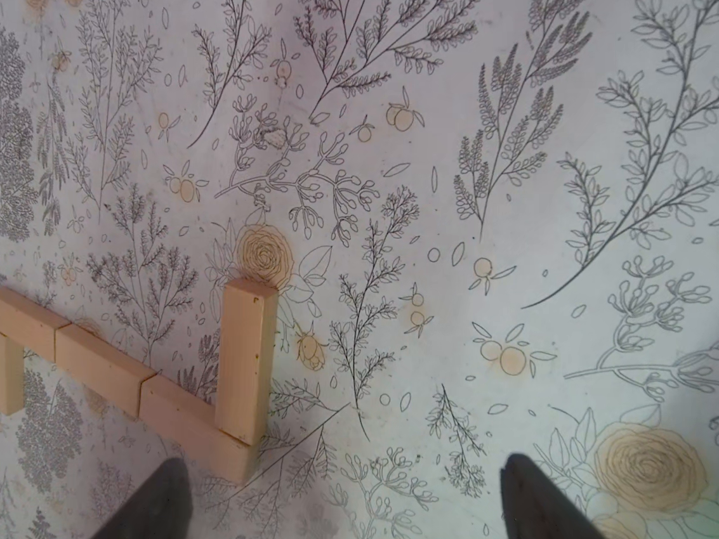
Input: Quick one: is the orange block at [179, 417] leftward of the tool tip? (Y/N)
Output: Y
Input: Is it a move to the right to line the TCP up with the short tan block at [6, 351]? (Y/N)
Output: N
Input: What is the depth gap between the gripper fingertips and the short tan block at [6, 351], along the approach direction only?
Output: Around 22.1 cm to go.
Input: Distance from the jaw tips to the orange block at [179, 417] along the approach axis?
Output: 13.9 cm ahead.
